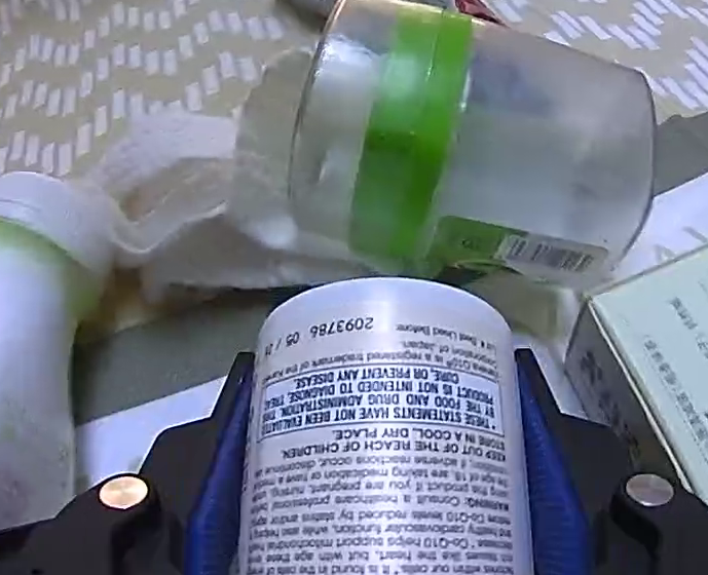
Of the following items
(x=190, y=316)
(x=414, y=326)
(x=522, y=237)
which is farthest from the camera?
(x=190, y=316)

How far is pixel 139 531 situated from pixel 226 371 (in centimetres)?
7.4

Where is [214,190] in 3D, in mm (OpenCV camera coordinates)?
(-32, -22, 139)

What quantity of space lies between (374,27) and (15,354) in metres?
0.094

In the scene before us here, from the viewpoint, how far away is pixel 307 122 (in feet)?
0.370

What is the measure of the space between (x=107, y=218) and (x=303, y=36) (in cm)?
11.5

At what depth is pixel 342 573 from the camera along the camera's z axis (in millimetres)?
73

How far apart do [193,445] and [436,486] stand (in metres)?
0.035

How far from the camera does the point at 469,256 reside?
0.127 metres

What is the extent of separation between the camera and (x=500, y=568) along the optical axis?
0.076 meters

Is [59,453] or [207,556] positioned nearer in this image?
[207,556]

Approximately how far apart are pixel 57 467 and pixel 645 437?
107 millimetres

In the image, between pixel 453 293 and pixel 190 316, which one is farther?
pixel 190 316

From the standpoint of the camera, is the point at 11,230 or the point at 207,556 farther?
the point at 11,230

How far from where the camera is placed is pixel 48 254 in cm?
12.6

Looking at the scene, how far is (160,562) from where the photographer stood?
0.225ft

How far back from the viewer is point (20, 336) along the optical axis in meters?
0.112

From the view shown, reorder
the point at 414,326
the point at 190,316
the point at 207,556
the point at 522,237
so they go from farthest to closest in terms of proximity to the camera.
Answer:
the point at 190,316, the point at 522,237, the point at 414,326, the point at 207,556

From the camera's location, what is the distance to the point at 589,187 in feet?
0.371

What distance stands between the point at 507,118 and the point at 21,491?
4.41 inches

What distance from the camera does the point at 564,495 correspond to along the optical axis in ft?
0.252

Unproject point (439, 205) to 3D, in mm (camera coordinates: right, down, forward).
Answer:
(16, -15, 116)

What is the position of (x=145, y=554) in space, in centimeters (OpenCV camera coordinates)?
(-2.6, 3.3, 7.0)
